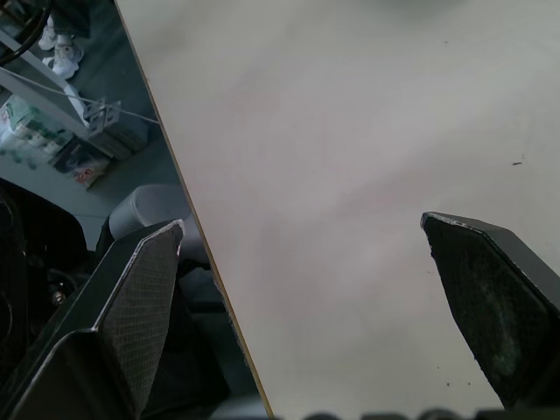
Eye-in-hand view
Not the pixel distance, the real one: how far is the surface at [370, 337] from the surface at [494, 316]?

They're about 2.6 inches apart.

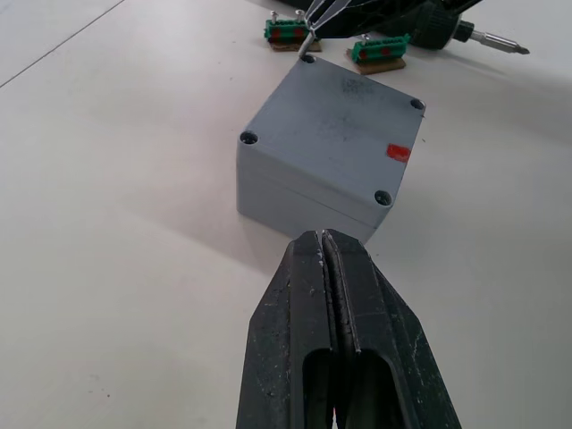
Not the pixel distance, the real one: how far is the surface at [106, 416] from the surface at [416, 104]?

They're about 7.2 inches apart.

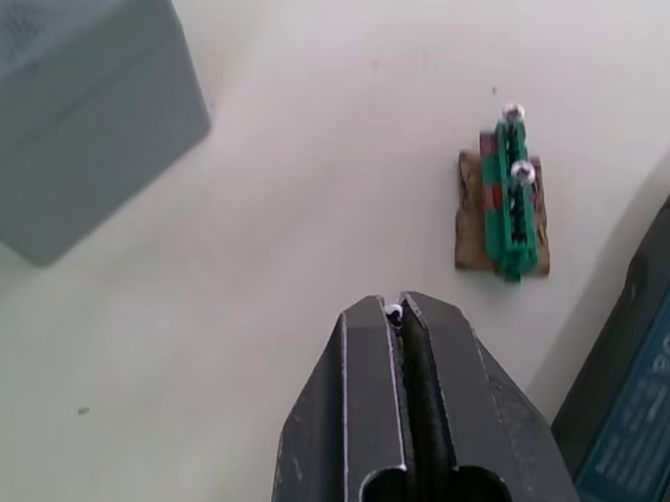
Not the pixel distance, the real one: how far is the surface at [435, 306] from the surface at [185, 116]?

They're about 4.1 inches apart.

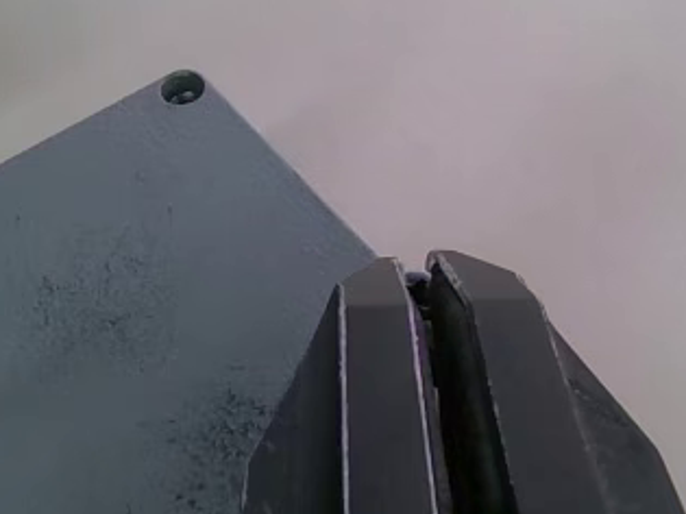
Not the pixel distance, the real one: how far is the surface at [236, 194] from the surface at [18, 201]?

They're about 1.4 inches apart.

